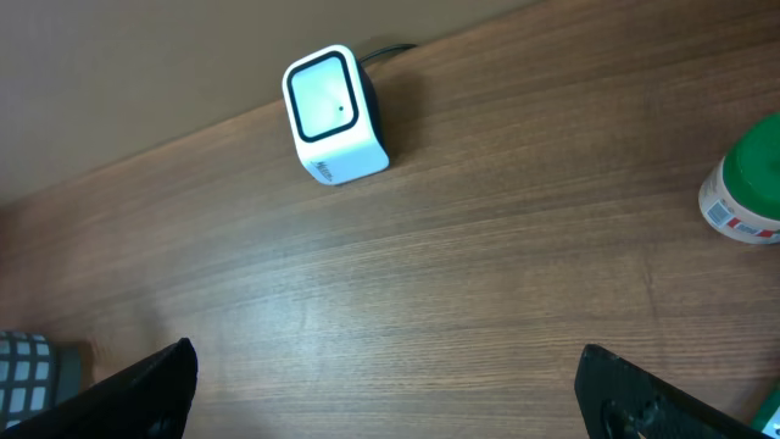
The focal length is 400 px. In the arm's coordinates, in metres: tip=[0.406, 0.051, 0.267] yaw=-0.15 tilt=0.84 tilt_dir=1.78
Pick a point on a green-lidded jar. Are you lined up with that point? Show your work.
Green-lidded jar: pixel (740, 188)
Where the gripper would land, going straight down: (508, 361)
Gap right in the image ≈ 0.160 m
Gap up in the image ≈ 0.102 m
Image right, in the arm's axes = (cos(yaw), sin(yaw)) = (cos(-0.15), sin(-0.15)) = (0.989, -0.149)
Image up, in the arm's axes = (-sin(yaw), cos(yaw)) = (0.149, 0.989)
Move = gap right * image right + gap up * image up = 0.160 * (0.989, -0.149) + 0.102 * (0.149, 0.989) = (0.173, 0.077) m
Goal = tip + move = (0.406, 0.051) + (0.173, 0.077) = (0.579, 0.128) m
Distance to move = sqrt(0.173^2 + 0.077^2) = 0.189 m
Lined up (within 0.02 m)? 0.189 >= 0.02, so no
